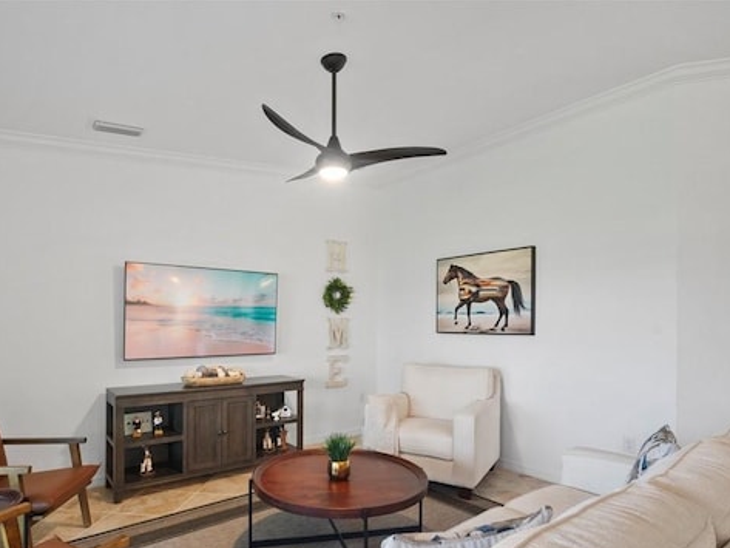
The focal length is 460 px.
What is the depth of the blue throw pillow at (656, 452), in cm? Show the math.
Edges: (627, 480), (678, 443)
True size ≈ 25.9 cm
Size in pixels = √((678 - 627)² + (480 - 443)²) = 63 px
Distance from the camera = focal length × true size / size in pixels = 460 × 25.9 / 63 = 189.1 cm
